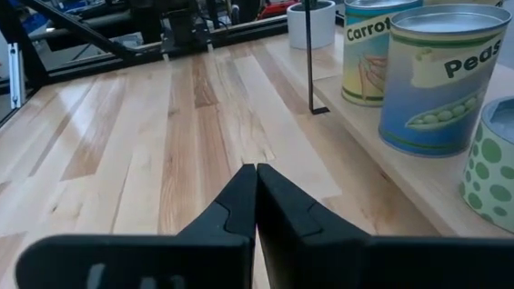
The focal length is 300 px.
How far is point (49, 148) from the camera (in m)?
0.444
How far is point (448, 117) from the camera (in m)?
0.208
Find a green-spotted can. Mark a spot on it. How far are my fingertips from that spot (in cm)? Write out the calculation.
Where the fingertips would meet: at (256, 178), depth: about 10.9 cm
Green-spotted can: at (488, 184), depth: about 16.9 cm
Ahead = object depth - fingertip depth = 16.9 - 10.9 = 6.0 cm
Right of the fingertips: about 14.0 cm
Down from the fingertips: about 1.4 cm
Total distance = sqrt(ahead^2 + right^2 + down^2) = sqrt(6.0^2 + 14.0^2 + 1.4^2) = 15.3 cm
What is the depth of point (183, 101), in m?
0.500
